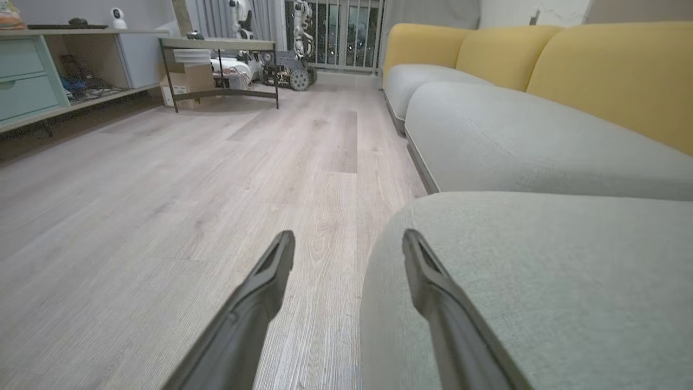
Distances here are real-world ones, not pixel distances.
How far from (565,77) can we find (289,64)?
2542mm

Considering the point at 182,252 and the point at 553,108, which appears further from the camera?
the point at 553,108

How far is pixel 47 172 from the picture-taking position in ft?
3.567

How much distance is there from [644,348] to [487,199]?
0.222 meters

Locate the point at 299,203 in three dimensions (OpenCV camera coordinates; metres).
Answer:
(-0.169, 0.031, 0.979)

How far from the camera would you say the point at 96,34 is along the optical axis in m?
1.573

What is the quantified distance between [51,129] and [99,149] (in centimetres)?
61.7

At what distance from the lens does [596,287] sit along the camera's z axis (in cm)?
21.8

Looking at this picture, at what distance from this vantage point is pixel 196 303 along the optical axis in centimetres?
60.0

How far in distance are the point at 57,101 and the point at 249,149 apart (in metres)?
0.950

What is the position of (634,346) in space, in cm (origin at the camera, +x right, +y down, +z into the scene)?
(19.1, 10.0, 17.1)

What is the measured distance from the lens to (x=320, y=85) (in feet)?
11.018

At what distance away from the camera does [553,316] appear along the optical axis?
198 millimetres

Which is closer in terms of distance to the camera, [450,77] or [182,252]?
[182,252]

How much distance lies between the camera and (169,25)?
2462 millimetres

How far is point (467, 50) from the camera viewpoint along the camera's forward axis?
7.330 feet

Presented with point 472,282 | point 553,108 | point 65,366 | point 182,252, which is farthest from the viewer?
point 553,108

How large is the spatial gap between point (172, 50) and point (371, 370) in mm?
2333

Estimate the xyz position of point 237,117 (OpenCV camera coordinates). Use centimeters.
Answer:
(-77.2, -55.9, 193.2)

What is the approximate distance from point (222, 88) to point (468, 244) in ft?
8.475

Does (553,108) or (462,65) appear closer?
(553,108)

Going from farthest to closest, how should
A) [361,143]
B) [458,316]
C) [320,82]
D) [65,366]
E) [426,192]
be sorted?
[320,82] > [361,143] > [426,192] > [65,366] > [458,316]

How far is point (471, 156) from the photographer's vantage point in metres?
0.691
